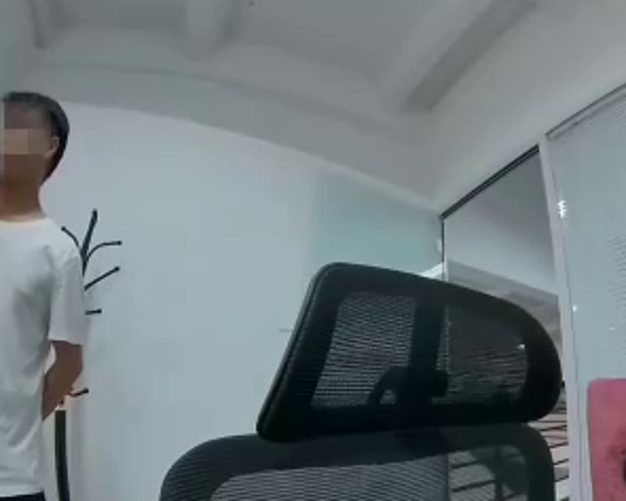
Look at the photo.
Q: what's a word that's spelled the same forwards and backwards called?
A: it's called a palindrome, like 'level'.
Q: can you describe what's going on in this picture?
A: it's an indoor room with pale walls, and the back of a dark mesh office chair takes up much of the foreground. a person in a white t-shirt with a blurred face stands at the left edge, in front of a dark coat stand. on the right there's a glass partition and something pinkish-red near the edge.
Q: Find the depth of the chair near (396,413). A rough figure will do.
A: 1 ft
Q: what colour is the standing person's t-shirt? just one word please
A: white
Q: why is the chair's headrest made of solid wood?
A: it isn't wood, the headrest is mesh in a dark frame.
